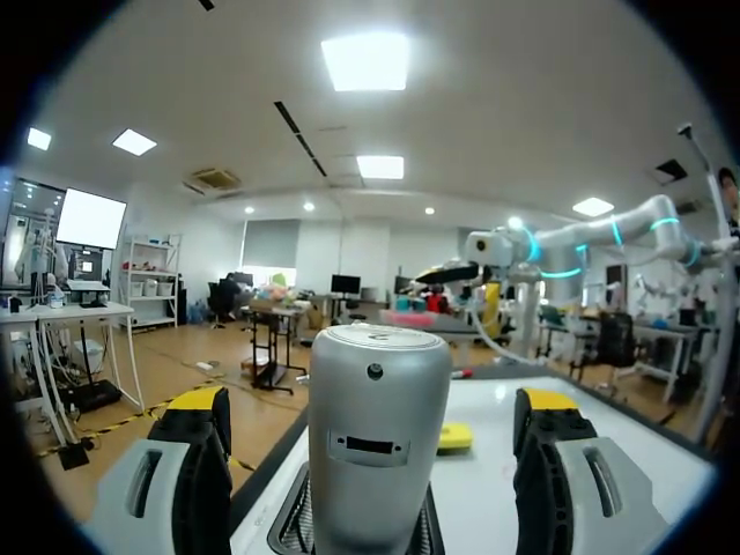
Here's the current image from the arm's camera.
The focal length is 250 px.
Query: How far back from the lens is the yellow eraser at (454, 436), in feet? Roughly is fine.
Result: 1 ft.
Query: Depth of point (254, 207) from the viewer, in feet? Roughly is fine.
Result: 14 ft.
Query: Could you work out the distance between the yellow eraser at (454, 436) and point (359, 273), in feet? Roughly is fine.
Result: 16 ft.
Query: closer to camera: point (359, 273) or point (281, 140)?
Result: Point (281, 140).
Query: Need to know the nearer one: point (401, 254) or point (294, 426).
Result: Point (294, 426).
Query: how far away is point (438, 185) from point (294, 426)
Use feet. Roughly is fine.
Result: 13 ft.
